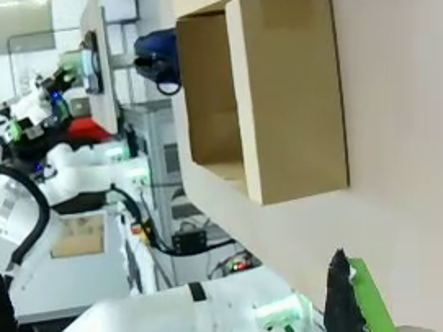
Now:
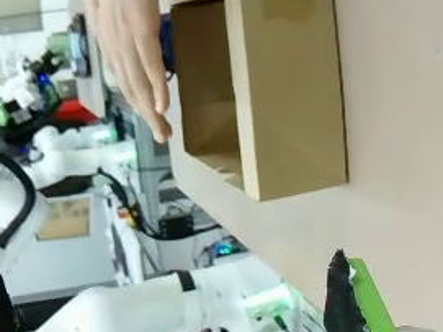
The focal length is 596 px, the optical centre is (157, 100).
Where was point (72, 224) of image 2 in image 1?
[86, 242]
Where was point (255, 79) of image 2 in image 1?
[256, 86]
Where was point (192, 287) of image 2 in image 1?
[202, 297]
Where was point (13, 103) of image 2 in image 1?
[26, 120]
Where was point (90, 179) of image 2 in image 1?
[104, 195]
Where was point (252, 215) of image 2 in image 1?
[256, 219]
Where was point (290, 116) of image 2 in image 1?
[291, 122]
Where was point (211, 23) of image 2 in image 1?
[214, 34]
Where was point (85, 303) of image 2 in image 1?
[97, 313]
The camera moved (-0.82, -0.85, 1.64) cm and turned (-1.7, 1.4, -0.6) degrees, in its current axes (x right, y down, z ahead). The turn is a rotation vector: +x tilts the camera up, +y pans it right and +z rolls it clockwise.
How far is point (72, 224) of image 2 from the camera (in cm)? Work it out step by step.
Match in image 1: (86, 242)
Lens distortion: small
Without the rotation = (86, 242) rotated by (1.7, -1.4, 0.6) degrees = (70, 223)
Parallax in x = 70 - 72 = -2 px, too small to triangulate
Estimated depth ≈ 361.0 cm
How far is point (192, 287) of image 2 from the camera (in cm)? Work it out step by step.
Match in image 1: (202, 297)
Lens distortion: too large to triangulate
Estimated depth ≈ 99.8 cm
